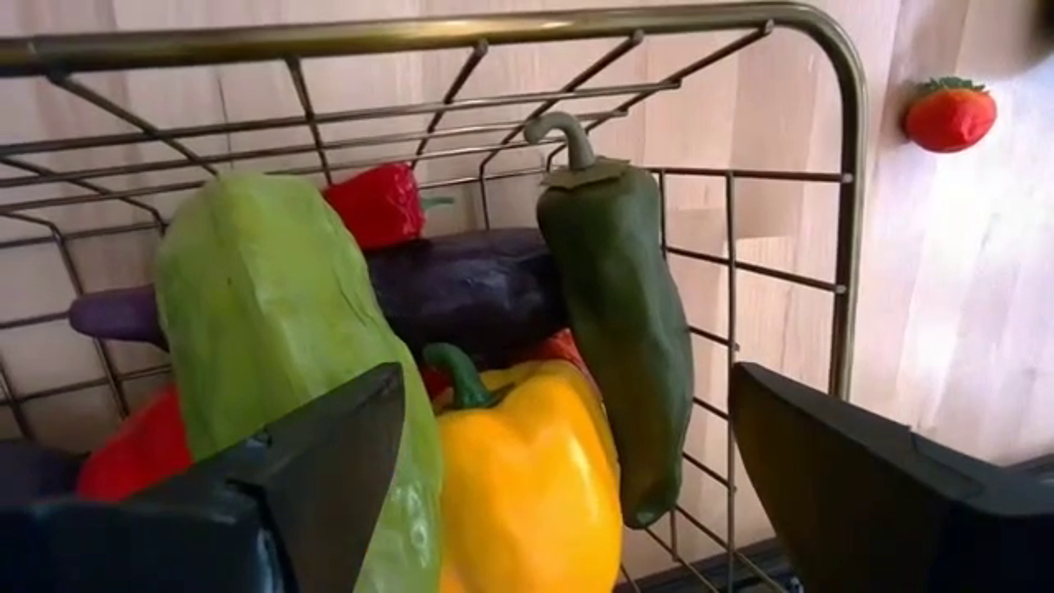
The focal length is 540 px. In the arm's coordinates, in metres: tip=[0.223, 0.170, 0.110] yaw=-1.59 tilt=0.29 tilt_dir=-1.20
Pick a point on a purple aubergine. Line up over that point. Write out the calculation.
Purple aubergine: pixel (466, 287)
Where the gripper would land: (495, 293)
Gap right in the picture ≈ -0.009 m
Gap up in the picture ≈ 0.002 m
Picture right, in the arm's axes = (cos(yaw), sin(yaw)) = (cos(-1.59), sin(-1.59)) = (-0.019, -1.000)
Picture up, in the arm's axes = (-sin(yaw), cos(yaw)) = (1.000, -0.019)
Move = gap right × picture right + gap up × picture up = -0.009 × (-0.019, -1.000) + 0.002 × (1.000, -0.019) = (0.002, 0.009) m
Goal = tip + move = (0.223, 0.170) + (0.002, 0.009) = (0.225, 0.179) m
Length of the move = √(0.002² + 0.009²) = 0.009 m
Lined up before the move (within 0.02 m)? 0.009 < 0.02, so yes
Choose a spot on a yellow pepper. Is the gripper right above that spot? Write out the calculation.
Yellow pepper: pixel (529, 503)
Where the gripper would land: (495, 293)
Gap right in the picture ≈ -0.002 m
Gap up in the picture ≈ -0.045 m
Picture right, in the arm's axes = (cos(yaw), sin(yaw)) = (cos(-1.59), sin(-1.59)) = (-0.019, -1.000)
Picture up, in the arm's axes = (-sin(yaw), cos(yaw)) = (1.000, -0.019)
Move = gap right × picture right + gap up × picture up = -0.002 × (-0.019, -1.000) + (-0.045) × (1.000, -0.019) = (-0.045, 0.003) m
Goal = tip + move = (0.223, 0.170) + (-0.045, 0.003) = (0.178, 0.173) m
Length of the move = √((-0.045)² + 0.003²) = 0.045 m
Lined up (within 0.02 m)? 0.045 ≥ 0.02, so no
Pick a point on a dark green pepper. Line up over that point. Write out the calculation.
Dark green pepper: pixel (598, 205)
Where the gripper would land: (495, 293)
Gap right in the picture ≈ 0.022 m
Gap up in the picture ≈ 0.032 m
Picture right, in the arm's axes = (cos(yaw), sin(yaw)) = (cos(-1.59), sin(-1.59)) = (-0.019, -1.000)
Picture up, in the arm's axes = (-sin(yaw), cos(yaw)) = (1.000, -0.019)
Move = gap right × picture right + gap up × picture up = 0.022 × (-0.019, -1.000) + 0.032 × (1.000, -0.019) = (0.032, -0.023) m
Goal = tip + move = (0.223, 0.170) + (0.032, -0.023) = (0.255, 0.147) m
Length of the move = √(0.032² + (-0.023)²) = 0.039 m
Lined up before the move (within 0.02 m)? 0.039 ≥ 0.02, so no
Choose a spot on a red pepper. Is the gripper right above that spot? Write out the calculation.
Red pepper: pixel (379, 205)
Where the gripper would land: (495, 293)
Gap right in the picture ≈ -0.036 m
Gap up in the picture ≈ 0.029 m
Picture right, in the arm's axes = (cos(yaw), sin(yaw)) = (cos(-1.59), sin(-1.59)) = (-0.019, -1.000)
Picture up, in the arm's axes = (-sin(yaw), cos(yaw)) = (1.000, -0.019)
Move = gap right × picture right + gap up × picture up = -0.036 × (-0.019, -1.000) + 0.029 × (1.000, -0.019) = (0.030, 0.035) m
Goal = tip + move = (0.223, 0.170) + (0.030, 0.035) = (0.253, 0.205) m
Length of the move = √(0.030² + 0.035²) = 0.046 m
Lined up (within 0.02 m)? 0.046 ≥ 0.02, so no
